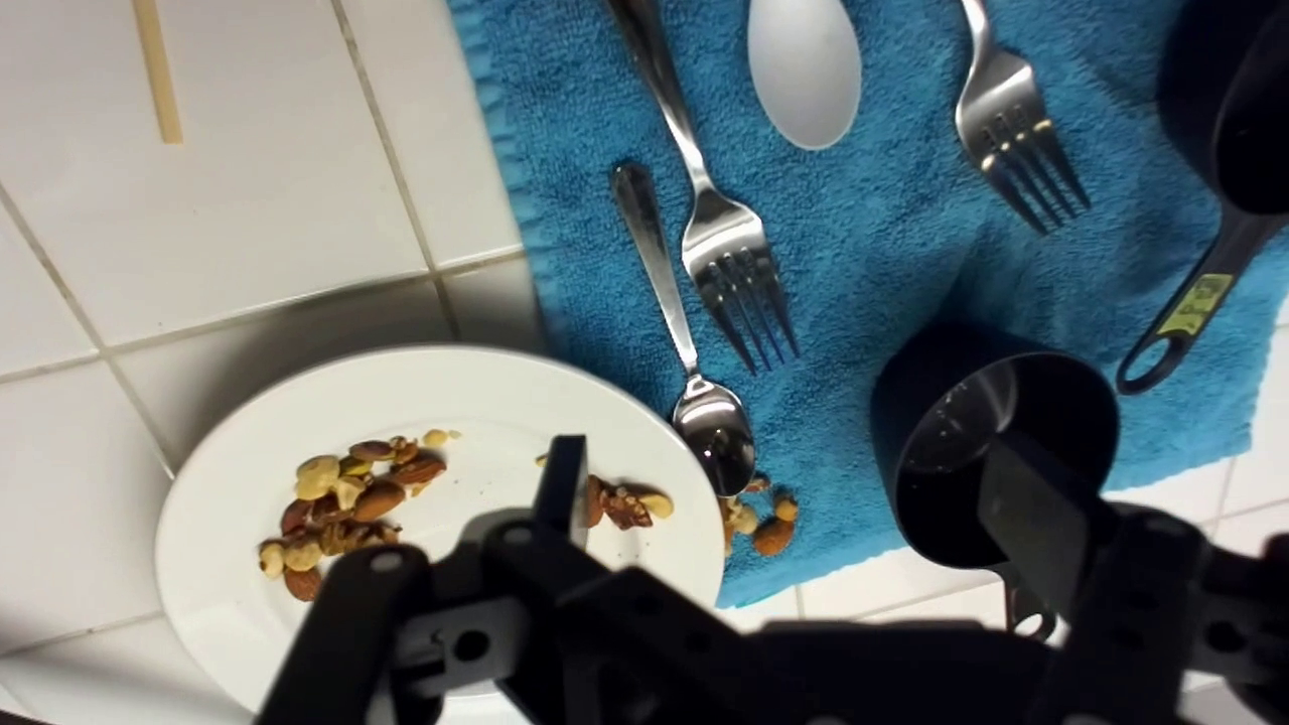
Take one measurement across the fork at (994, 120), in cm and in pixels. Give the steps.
Real size ≈ 2.9 cm
Edge pixels: (960, 135), (1042, 100)
Apparent size = sqrt((1042 - 960)^2 + (135 - 100)^2) = 89 px
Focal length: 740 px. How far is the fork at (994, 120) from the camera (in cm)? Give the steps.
Depth = focal length * real size / apparent size = 740 * 2.9 / 89 = 24.1 cm
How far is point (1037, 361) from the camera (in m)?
0.28
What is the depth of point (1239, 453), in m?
0.36
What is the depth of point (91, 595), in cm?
29.2
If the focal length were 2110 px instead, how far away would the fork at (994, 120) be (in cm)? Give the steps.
Depth = focal length * real size / apparent size = 2110 * 2.9 / 89 = 68.8 cm
